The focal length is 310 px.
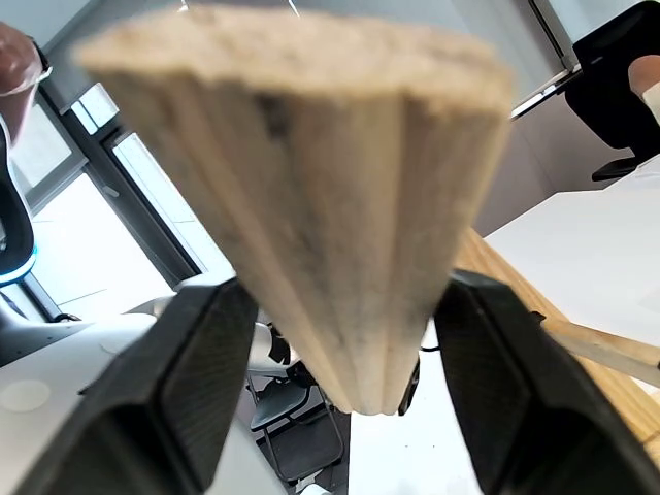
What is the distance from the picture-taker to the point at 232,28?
0.043m

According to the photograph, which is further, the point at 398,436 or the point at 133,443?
the point at 398,436

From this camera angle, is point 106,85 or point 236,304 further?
point 236,304

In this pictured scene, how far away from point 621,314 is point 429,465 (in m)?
0.291

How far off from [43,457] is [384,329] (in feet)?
0.223

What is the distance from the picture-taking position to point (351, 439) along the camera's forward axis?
18.10 inches

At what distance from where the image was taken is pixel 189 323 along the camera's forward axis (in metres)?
0.065

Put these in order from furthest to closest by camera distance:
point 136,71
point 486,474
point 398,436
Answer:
point 398,436, point 486,474, point 136,71

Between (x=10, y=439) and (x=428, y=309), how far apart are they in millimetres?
215

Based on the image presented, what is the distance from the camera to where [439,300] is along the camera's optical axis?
78 millimetres

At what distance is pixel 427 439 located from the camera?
381 millimetres

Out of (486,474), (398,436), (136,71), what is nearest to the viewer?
(136,71)

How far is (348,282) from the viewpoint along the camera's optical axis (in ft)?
0.218

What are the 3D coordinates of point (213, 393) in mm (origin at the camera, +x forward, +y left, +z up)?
(65, 25, -27)

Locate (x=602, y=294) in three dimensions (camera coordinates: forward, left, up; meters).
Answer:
(0.421, -0.362, -0.042)

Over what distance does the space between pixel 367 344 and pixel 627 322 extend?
1.396 ft

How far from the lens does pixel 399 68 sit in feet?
0.136

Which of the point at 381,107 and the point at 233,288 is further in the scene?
the point at 233,288

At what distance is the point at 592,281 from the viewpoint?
1.510ft

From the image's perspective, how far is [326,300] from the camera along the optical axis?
7.2 centimetres

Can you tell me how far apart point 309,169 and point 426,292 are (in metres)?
0.040

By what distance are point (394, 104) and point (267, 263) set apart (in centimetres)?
3.8

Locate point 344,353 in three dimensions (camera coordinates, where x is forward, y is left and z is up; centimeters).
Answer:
(9.4, -0.3, -2.7)
